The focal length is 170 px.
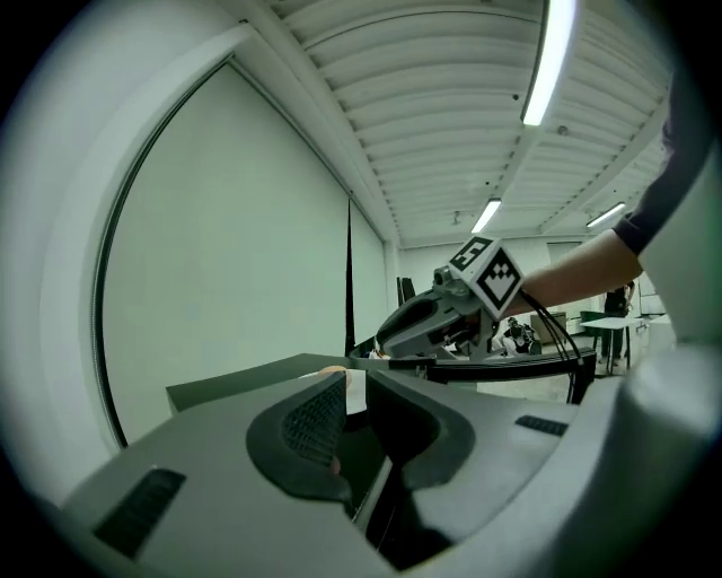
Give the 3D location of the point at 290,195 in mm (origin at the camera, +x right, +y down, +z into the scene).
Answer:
(-434, -596, 961)

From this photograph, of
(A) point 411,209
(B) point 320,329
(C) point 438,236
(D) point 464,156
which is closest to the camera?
(B) point 320,329

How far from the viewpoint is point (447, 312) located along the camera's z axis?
19.5 cm

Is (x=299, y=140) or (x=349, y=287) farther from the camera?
(x=349, y=287)

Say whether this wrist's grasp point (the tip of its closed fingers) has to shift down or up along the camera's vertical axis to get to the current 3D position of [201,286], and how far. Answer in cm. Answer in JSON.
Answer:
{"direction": "up", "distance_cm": 6.6}

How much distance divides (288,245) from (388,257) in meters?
2.721

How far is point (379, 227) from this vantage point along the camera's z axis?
2880 millimetres

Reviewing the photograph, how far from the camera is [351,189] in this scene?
6.097ft

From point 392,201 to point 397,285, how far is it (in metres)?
1.610

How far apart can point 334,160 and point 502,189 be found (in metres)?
2.450

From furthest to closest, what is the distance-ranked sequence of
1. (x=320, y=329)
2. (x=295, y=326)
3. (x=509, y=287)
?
(x=320, y=329) → (x=295, y=326) → (x=509, y=287)

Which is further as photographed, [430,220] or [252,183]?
[430,220]

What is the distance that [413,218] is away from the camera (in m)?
3.128

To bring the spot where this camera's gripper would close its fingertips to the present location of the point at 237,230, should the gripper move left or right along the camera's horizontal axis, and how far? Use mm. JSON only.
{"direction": "left", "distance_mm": 531}

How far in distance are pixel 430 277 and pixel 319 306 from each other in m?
3.315

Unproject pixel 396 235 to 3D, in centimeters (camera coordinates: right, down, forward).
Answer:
(83.2, -120.7, 363.6)

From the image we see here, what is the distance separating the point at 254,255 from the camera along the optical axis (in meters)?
0.714

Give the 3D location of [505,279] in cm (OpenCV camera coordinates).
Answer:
(16.6, -1.2, 15.8)

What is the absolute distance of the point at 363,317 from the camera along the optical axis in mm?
2022

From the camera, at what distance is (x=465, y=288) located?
0.185 meters

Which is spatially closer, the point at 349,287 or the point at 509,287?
the point at 509,287

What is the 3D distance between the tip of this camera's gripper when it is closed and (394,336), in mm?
111

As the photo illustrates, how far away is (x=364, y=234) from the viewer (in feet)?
7.734

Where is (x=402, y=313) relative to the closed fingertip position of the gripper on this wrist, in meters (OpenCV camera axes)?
(0.058, -0.017, 0.145)

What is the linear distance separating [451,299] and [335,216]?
1.571 m

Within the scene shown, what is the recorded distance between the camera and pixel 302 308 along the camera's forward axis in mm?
1028

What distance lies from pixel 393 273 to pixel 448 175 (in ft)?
6.536
